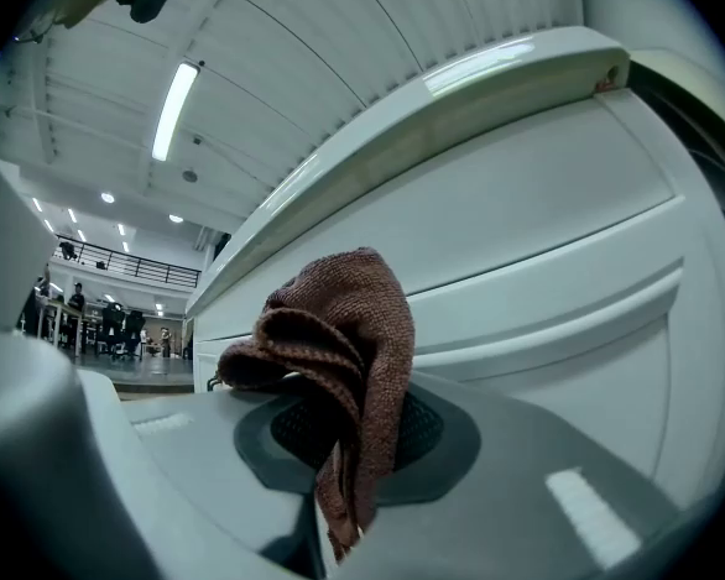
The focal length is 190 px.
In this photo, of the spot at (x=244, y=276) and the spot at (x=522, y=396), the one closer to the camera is the spot at (x=522, y=396).
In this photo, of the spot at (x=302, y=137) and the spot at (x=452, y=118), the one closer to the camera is the spot at (x=452, y=118).
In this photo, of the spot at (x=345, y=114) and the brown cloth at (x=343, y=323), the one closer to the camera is the brown cloth at (x=343, y=323).
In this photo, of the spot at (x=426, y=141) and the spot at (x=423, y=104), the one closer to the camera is the spot at (x=423, y=104).
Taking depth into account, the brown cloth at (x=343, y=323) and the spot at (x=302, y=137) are 266 centimetres apart.
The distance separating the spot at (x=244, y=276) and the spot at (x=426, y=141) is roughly 31 centimetres.
